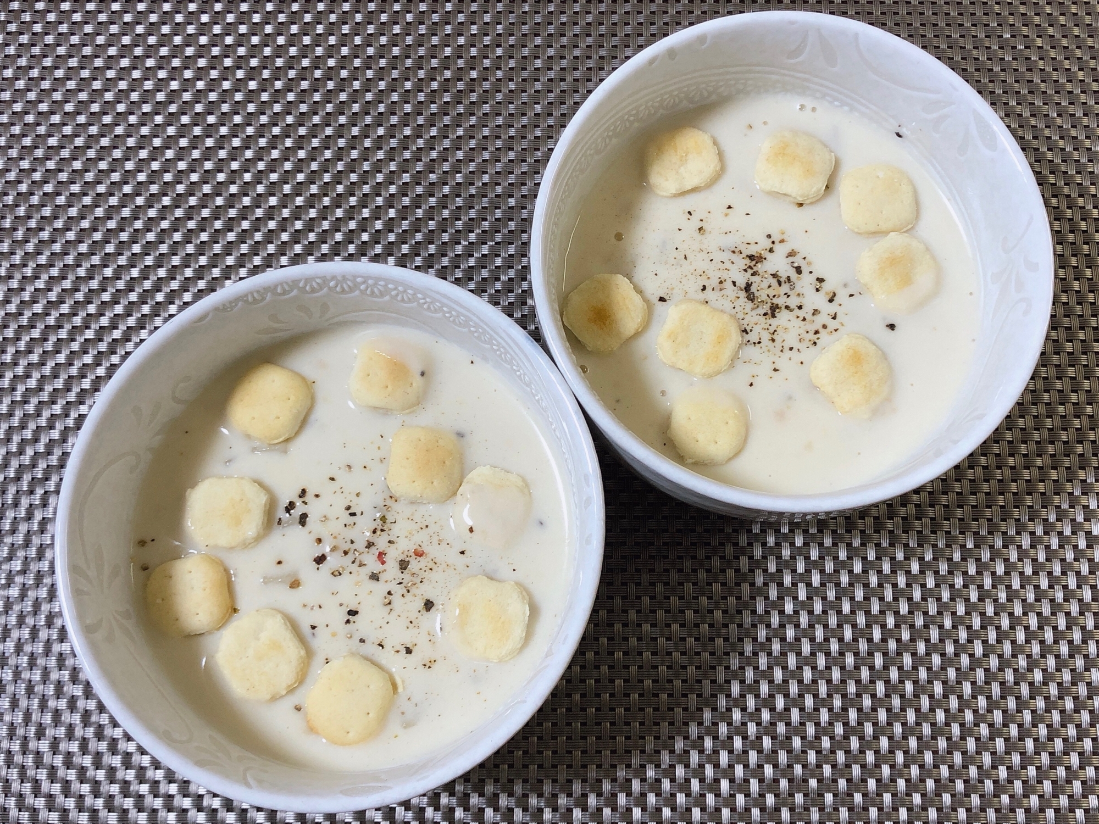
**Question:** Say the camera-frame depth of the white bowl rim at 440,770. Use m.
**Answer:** 0.240 m.

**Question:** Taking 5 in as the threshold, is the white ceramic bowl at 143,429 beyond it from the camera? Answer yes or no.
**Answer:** Yes.

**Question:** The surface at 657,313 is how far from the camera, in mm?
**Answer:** 281 mm.

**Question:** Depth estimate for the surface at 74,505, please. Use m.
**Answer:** 0.247 m.

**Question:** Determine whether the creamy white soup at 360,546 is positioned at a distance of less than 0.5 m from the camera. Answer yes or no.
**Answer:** Yes.

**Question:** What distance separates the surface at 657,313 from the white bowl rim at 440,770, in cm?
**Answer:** 11.8 cm.

